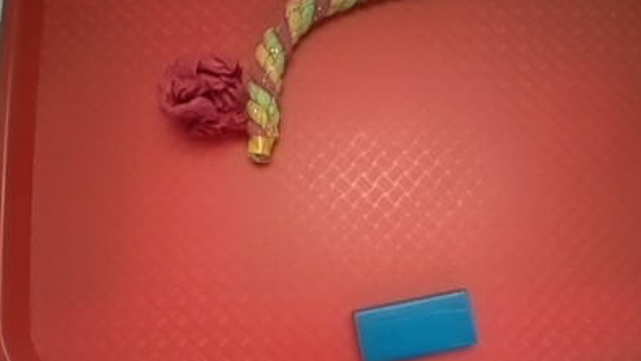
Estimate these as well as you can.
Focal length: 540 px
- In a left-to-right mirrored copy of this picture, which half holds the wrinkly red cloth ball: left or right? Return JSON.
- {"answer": "right"}
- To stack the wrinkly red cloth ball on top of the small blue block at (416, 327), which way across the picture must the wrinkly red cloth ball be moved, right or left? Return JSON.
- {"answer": "right"}
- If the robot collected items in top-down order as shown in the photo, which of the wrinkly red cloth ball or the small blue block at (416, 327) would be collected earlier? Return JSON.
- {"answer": "the wrinkly red cloth ball"}
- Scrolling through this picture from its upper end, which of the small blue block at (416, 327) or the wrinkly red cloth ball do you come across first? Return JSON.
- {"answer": "the wrinkly red cloth ball"}
